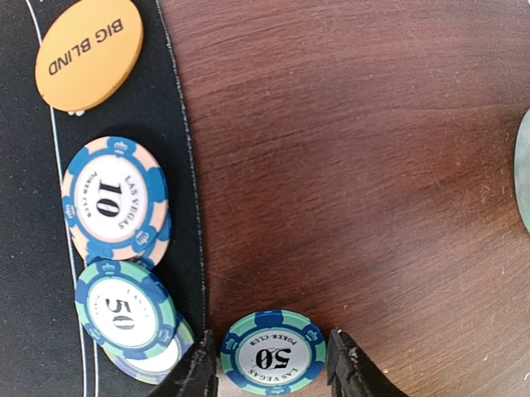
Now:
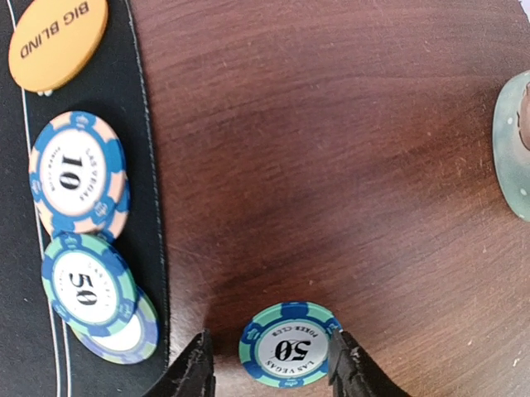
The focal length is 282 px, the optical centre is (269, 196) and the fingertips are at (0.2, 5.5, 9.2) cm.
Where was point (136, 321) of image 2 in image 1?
[174, 345]
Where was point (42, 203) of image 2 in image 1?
[77, 228]
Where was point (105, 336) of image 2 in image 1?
[141, 359]
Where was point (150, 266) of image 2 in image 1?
[190, 293]
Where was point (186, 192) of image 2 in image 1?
[229, 221]
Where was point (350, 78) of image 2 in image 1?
[388, 111]
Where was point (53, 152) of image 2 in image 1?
[89, 177]
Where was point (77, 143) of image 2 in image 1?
[116, 170]
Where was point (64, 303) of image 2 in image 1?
[98, 327]
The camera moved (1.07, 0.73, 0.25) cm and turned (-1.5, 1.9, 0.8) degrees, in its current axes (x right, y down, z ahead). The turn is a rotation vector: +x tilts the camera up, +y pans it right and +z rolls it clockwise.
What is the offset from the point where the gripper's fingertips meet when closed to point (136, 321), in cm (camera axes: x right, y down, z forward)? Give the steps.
Match in image 1: (174, 345)
Lens distortion: too large to triangulate
Depth by eye ~ 8.4 cm
Right of the camera ~ -4.6 cm
Down from the camera ~ 4.4 cm
Offset = (right, down, depth) - fingertips = (-4.6, 4.4, 8.4) - (0.2, 5.5, 9.2) = (-4.8, -1.1, -0.8) cm
Would the fingertips close on that exact spot? maybe
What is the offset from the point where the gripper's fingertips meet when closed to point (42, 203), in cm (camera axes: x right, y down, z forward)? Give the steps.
Match in image 1: (77, 228)
Lens distortion: too large to triangulate
Depth by eye ~ 7.4 cm
Right of the camera ~ -7.7 cm
Down from the camera ~ 0.2 cm
Offset = (right, down, depth) - fingertips = (-7.7, 0.2, 7.4) - (0.2, 5.5, 9.2) = (-7.9, -5.3, -1.8) cm
Would the fingertips close on that exact spot? no
